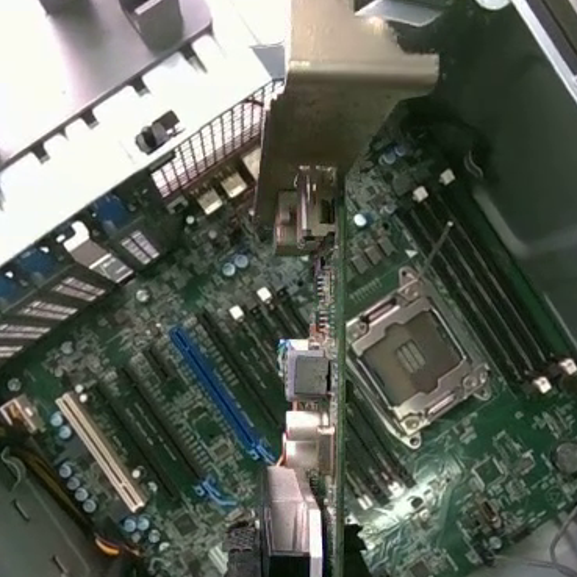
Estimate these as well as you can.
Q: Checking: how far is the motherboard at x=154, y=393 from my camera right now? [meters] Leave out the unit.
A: 0.394
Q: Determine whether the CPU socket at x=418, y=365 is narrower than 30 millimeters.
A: No
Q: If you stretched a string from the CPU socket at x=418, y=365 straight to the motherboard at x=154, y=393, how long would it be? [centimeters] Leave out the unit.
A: 17.0
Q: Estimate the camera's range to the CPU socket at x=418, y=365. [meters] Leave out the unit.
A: 0.395
